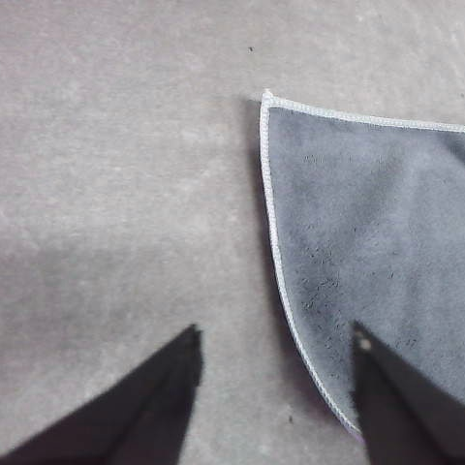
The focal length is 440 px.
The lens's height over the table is 22.4cm.
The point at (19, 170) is 0.0cm above the table.
